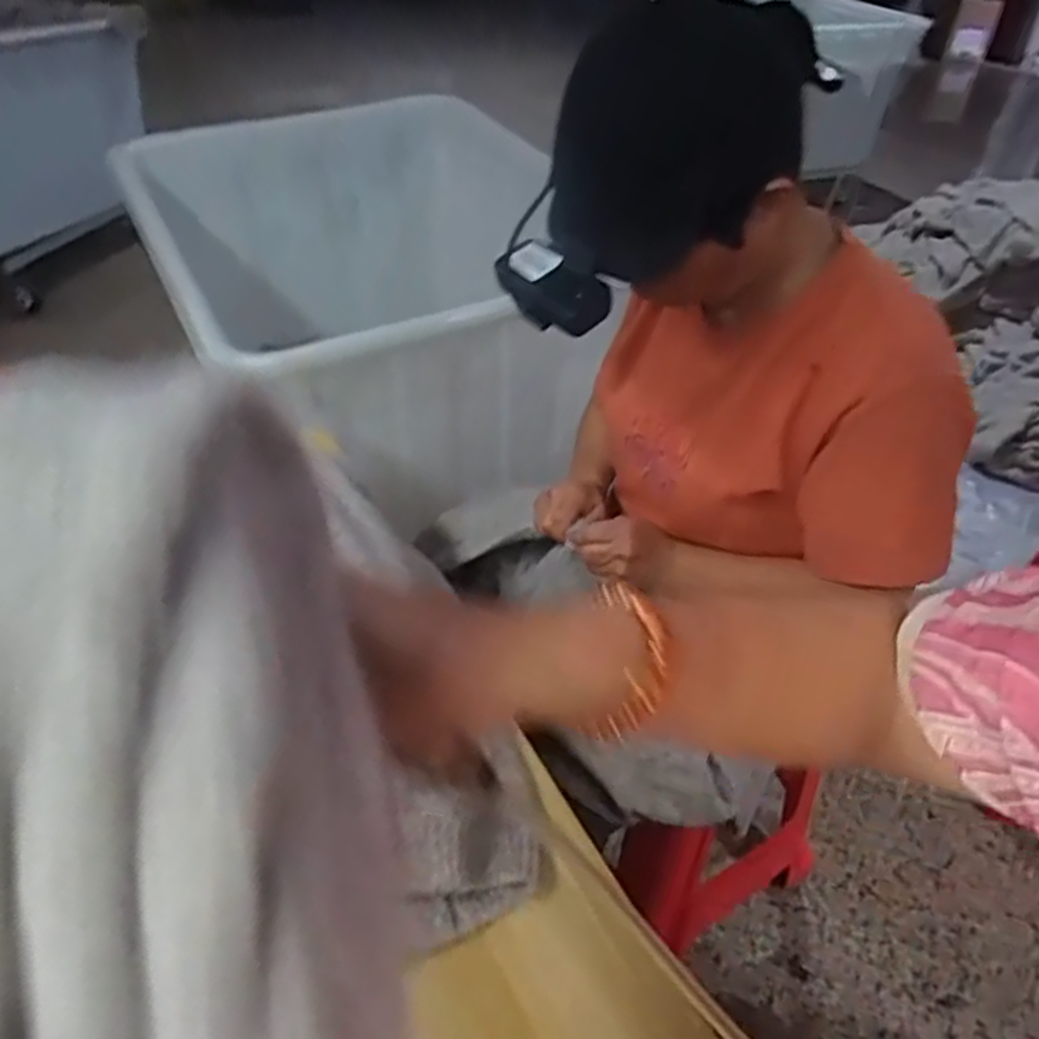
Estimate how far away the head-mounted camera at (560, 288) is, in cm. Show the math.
Endpoints: (498, 258), (600, 323)
True size ~ 9.8 cm
Size in the image = sqrt((600 - 498)**2 + (323 - 258)**2) = 121 px
Focal length ~ 820 px
Distance = focal length * true size / size in the image = 820 * 9.8 / 121 = 66.4 cm
